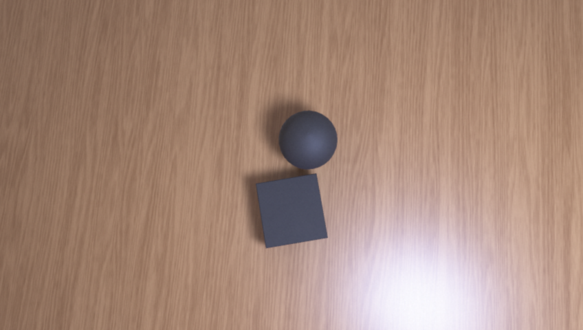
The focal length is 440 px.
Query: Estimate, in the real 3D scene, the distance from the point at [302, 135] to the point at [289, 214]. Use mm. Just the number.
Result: 77
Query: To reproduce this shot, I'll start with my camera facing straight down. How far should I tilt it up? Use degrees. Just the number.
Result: 8
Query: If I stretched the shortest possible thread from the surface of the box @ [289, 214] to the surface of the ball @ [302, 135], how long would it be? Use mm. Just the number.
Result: 5
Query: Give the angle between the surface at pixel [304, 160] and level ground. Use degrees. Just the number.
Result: 55
